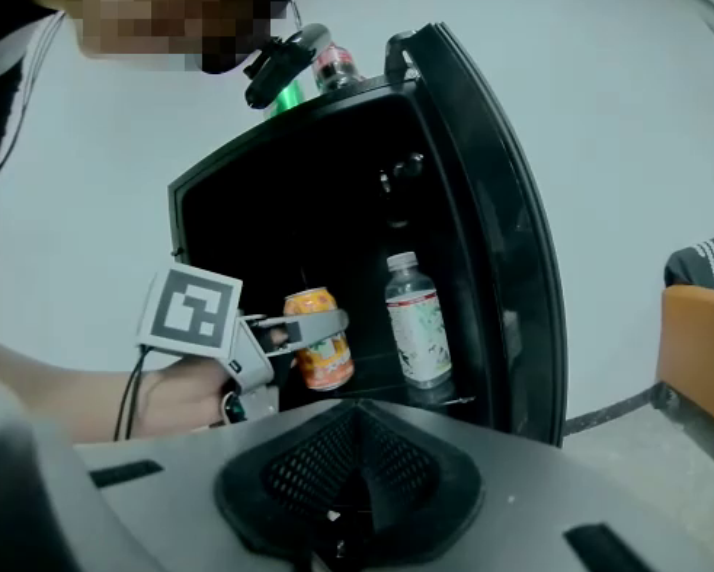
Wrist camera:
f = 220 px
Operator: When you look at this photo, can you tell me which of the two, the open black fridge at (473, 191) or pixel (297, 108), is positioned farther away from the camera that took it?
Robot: Pixel (297, 108)
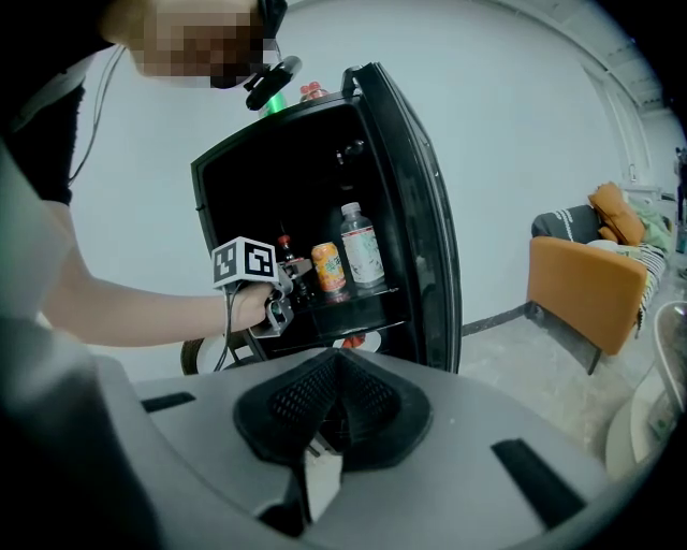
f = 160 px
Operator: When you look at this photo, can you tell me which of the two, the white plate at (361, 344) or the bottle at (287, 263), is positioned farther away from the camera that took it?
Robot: The white plate
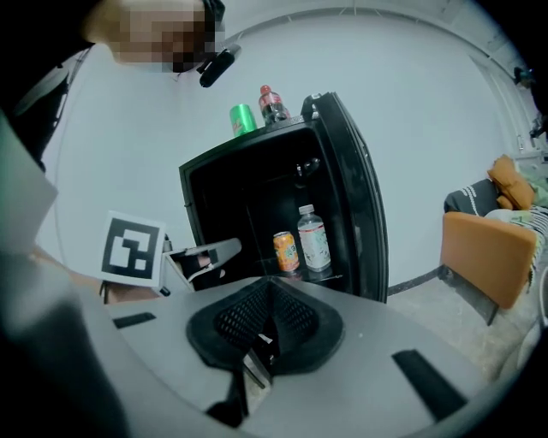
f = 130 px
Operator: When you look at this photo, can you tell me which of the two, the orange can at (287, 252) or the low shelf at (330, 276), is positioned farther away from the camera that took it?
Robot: The orange can
